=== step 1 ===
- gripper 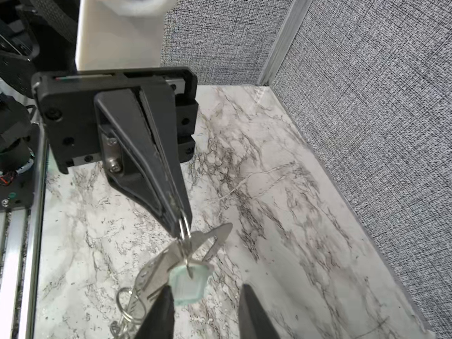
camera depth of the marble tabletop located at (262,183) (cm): 60.4
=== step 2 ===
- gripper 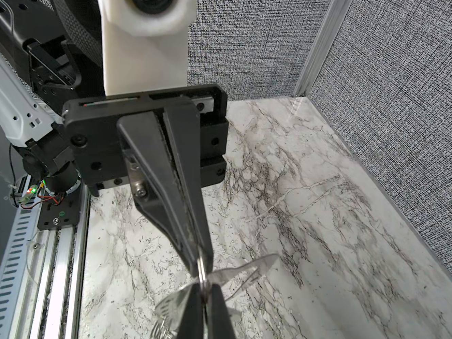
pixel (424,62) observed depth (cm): 54.6
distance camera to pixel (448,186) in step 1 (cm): 50.2
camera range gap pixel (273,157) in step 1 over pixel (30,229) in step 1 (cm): 29.3
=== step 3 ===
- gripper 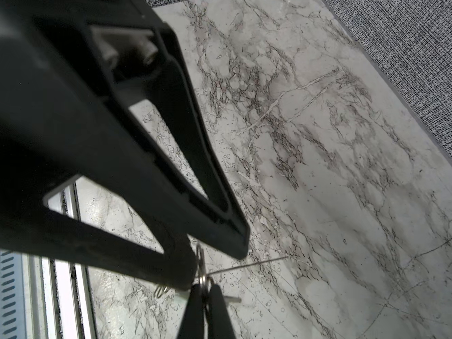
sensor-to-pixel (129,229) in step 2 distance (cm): 45.1
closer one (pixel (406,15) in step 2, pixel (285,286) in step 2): pixel (285,286) in step 2
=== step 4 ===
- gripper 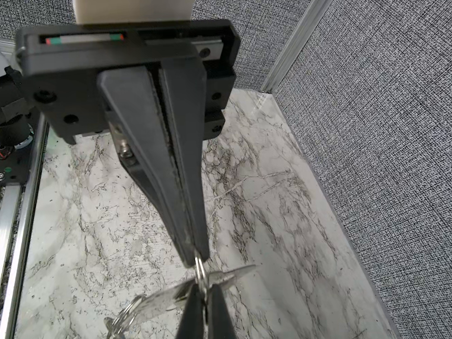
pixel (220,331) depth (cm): 6.8
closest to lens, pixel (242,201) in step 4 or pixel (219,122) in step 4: pixel (219,122) in step 4
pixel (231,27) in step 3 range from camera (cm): 58.7
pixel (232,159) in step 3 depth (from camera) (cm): 45.1
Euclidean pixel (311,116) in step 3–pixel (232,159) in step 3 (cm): 20.0
